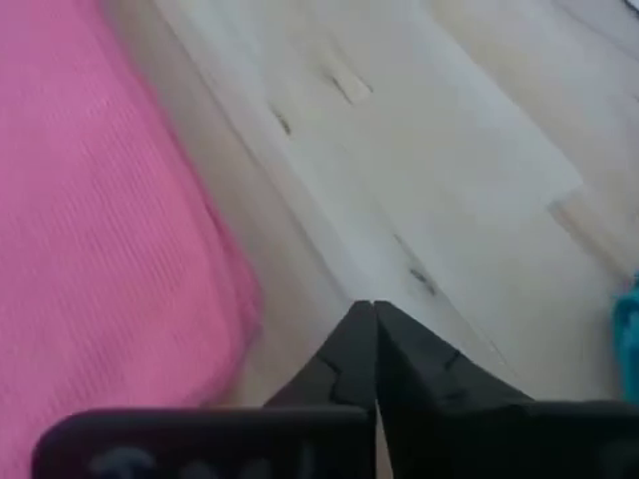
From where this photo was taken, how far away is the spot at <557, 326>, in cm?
Estimated at 12.9cm.
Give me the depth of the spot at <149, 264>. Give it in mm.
134mm.
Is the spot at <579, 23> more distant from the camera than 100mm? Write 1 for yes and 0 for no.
1
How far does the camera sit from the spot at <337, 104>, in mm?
It's about 160mm away.
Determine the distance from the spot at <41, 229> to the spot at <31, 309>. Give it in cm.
Best guess: 2.6cm.
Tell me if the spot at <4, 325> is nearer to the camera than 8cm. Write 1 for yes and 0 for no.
0
